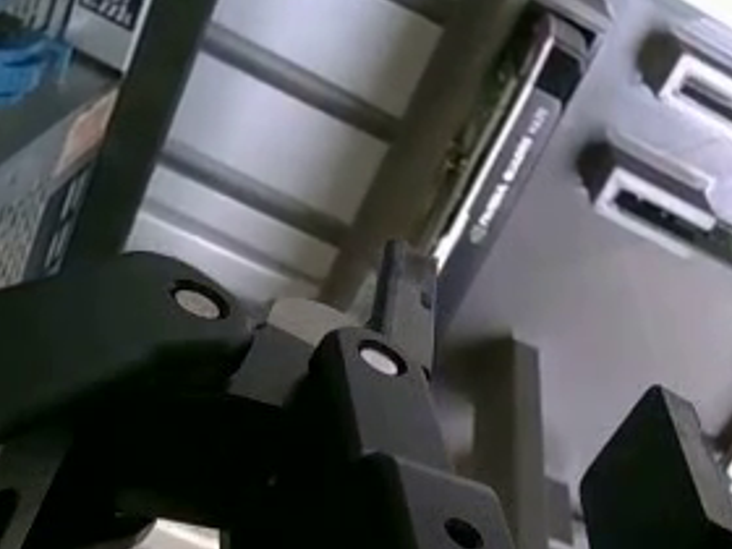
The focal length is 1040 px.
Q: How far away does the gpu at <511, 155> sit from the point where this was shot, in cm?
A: 24.7 centimeters
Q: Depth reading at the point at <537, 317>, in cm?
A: 34.2 centimeters
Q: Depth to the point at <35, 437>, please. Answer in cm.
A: 8.6 centimeters
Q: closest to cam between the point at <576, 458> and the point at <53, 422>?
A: the point at <53, 422>
